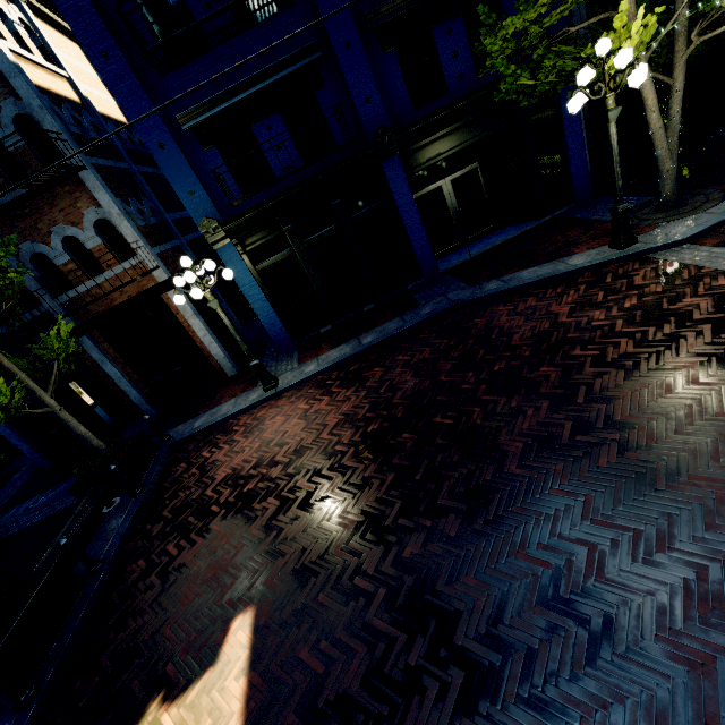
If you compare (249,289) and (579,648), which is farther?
(249,289)

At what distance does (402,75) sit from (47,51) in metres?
9.84

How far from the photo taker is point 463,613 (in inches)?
139

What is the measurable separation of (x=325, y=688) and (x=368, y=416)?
4006 millimetres

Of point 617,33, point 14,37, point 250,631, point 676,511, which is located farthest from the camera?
point 14,37

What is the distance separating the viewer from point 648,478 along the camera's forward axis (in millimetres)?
3809

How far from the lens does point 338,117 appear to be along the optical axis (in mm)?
8875

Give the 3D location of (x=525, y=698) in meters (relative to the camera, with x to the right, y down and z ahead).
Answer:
(1.28, 2.65, 2.86)

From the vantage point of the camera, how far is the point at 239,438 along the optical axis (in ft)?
27.2

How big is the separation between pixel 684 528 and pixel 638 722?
1.63 m

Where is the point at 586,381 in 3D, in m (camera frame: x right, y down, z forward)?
(3.25, 0.27, 5.27)

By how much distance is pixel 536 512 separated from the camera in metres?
4.02

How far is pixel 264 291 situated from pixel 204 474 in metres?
5.36

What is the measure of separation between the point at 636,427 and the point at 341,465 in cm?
412

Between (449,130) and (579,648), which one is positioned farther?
(449,130)

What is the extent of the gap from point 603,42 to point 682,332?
5010 millimetres

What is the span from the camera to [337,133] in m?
9.41

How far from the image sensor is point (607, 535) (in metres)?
3.54

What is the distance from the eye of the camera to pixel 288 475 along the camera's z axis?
6445mm

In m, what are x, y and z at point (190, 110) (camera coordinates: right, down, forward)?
(-4.05, -5.94, 8.55)

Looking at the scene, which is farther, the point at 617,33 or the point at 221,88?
the point at 221,88

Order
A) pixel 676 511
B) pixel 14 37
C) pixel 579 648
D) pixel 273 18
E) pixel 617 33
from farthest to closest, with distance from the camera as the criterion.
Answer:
pixel 14 37
pixel 273 18
pixel 617 33
pixel 676 511
pixel 579 648

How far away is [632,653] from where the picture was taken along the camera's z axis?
281 cm
